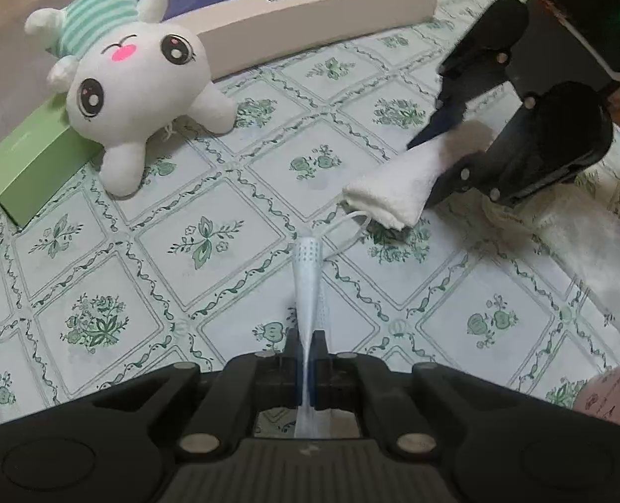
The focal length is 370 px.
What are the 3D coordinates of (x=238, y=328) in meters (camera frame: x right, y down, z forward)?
(-0.042, 0.046, 0.214)

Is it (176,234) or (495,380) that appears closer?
(495,380)

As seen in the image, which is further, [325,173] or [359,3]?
[359,3]

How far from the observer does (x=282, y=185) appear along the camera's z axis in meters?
0.267

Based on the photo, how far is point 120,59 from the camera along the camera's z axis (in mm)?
215

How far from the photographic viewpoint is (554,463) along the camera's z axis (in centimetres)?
4.6

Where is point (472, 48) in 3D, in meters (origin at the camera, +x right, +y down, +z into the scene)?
(0.112, -0.140, 0.211)

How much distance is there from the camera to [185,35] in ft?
0.804

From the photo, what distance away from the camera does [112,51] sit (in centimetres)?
21.4

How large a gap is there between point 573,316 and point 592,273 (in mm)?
48

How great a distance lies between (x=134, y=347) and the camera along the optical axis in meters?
0.206

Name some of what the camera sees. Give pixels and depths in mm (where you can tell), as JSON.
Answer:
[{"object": "green-patterned tablecloth", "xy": [229, 211], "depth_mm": 256}, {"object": "green box", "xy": [40, 167], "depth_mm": 240}, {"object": "pale blue face mask", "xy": [310, 281], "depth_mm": 160}, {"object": "long blue-and-white box", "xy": [299, 8], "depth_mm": 313}, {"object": "white plush rabbit", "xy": [134, 82], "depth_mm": 221}, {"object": "clear plastic bag", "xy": [607, 251]}]

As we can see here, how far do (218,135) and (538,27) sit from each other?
10.03 inches

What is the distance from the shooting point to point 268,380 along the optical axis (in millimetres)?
104

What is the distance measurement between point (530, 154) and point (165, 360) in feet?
0.793

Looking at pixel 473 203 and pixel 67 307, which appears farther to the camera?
pixel 473 203

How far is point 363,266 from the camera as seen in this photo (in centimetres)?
23.6

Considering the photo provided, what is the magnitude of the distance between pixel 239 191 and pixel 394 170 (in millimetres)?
111
